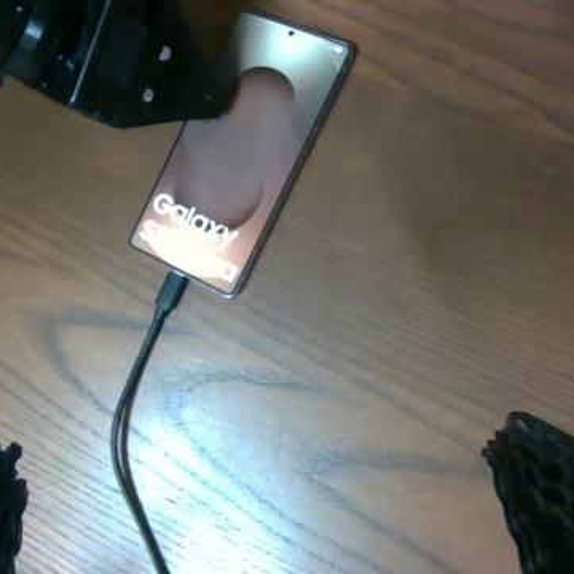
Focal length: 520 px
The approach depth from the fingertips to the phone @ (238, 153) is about 25 centimeters.
